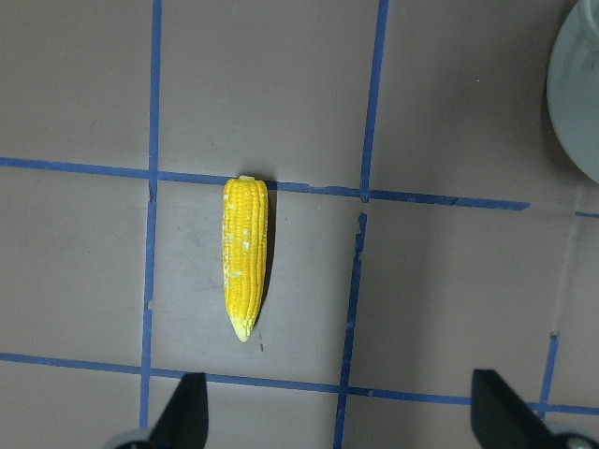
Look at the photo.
- Exercise: find the lateral displacement from the fingertips to the corn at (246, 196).
A) 7.2 cm left
B) 7.2 cm right
- A
- Depth to the corn, please.
A) 104.2 cm
B) 69.3 cm
C) 156.7 cm
D) 46.1 cm
- D
- Vertically, in the gripper's view, how far is the corn from the jaws' center line?
A) 5.6 cm down
B) 5.6 cm up
- B
